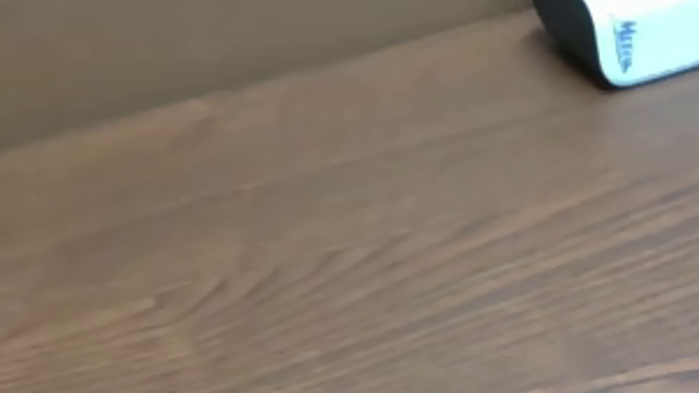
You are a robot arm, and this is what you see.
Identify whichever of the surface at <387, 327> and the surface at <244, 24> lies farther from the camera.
The surface at <244, 24>.

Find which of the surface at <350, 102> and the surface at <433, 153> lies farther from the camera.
The surface at <350, 102>.

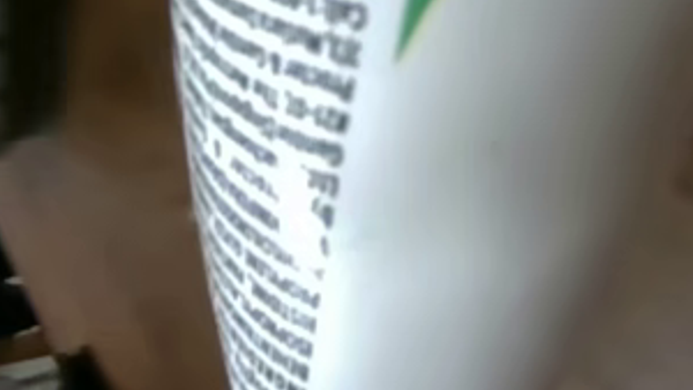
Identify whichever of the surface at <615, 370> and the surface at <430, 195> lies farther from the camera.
The surface at <615, 370>.

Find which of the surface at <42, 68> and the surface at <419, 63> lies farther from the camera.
The surface at <42, 68>.

